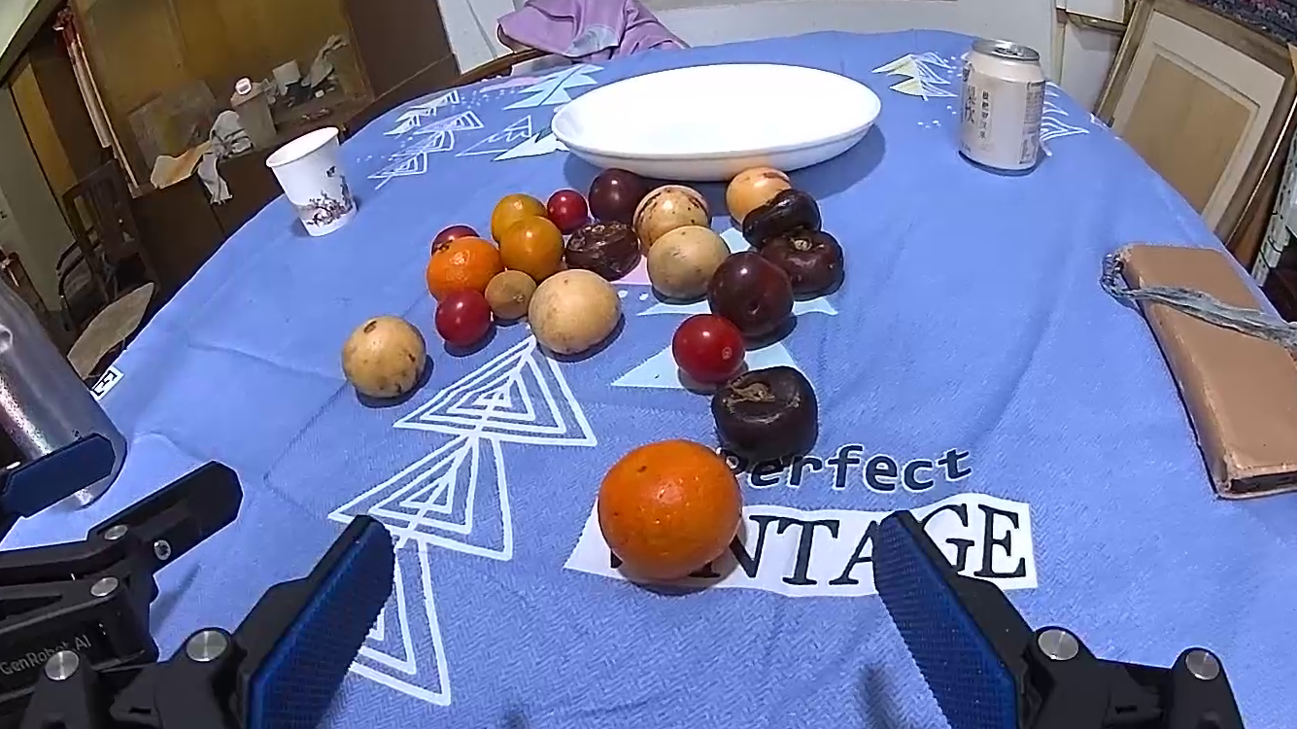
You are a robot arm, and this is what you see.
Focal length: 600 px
**Question:** How wide is the dark fruit at (764, 414), for grasping purposes?
**Answer:** approximately 0.040 m

**Question:** Need the closer of the paper cup at (304, 168) and the dark fruit at (764, 414) to the camera.
**Answer:** the dark fruit

**Question:** How far into the scene is the white oval plate, counting from the camera?
**Answer:** approximately 0.494 m

